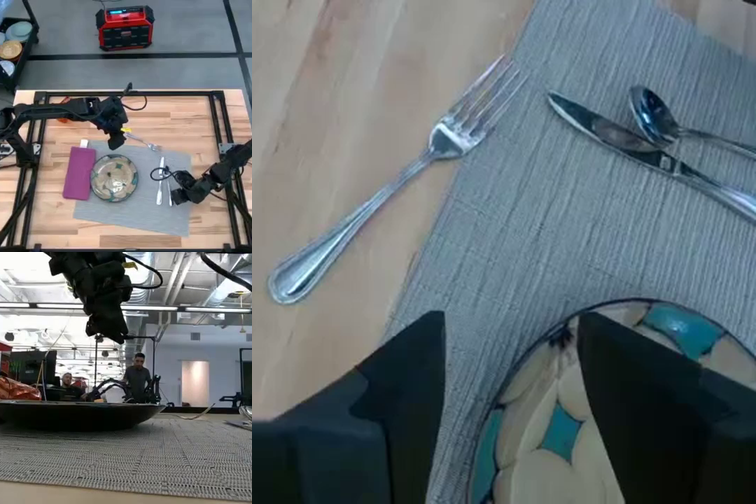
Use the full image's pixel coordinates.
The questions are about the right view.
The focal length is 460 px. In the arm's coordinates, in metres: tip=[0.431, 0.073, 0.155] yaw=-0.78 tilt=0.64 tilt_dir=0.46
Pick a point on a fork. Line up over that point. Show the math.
Fork: at (394, 189)
Going straight down, the gripper lands at: (431, 357)
Gap right in the picture ≈ -0.026 m
Gap up in the picture ≈ 0.096 m
Picture right, in the arm's axes = (cos(yaw), sin(yaw)) = (cos(-0.78), sin(-0.78)) = (0.711, -0.703)
Picture up, in the arm's axes = (-sin(yaw), cos(yaw)) = (0.703, 0.711)
Move = gap right * picture right + gap up * picture up = -0.026 * (0.711, -0.703) + 0.096 * (0.703, 0.711) = (0.049, 0.087) m
New position = tip + move = (0.431, 0.073) + (0.049, 0.087) = (0.480, 0.160) m
Distance to move = sqrt(0.049^2 + 0.087^2) = 0.100 m
Lined up to begin with (within 0.02 m)? 0.100 >= 0.02, so no
